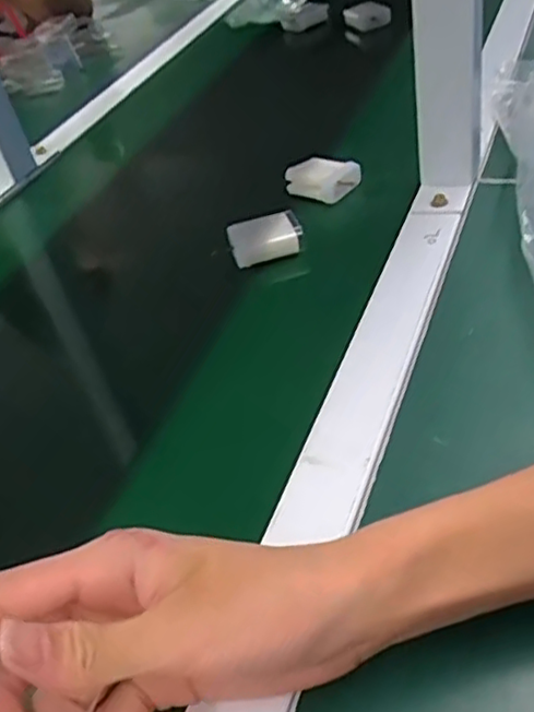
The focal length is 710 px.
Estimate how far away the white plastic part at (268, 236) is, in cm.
53.2
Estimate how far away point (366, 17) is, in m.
0.886
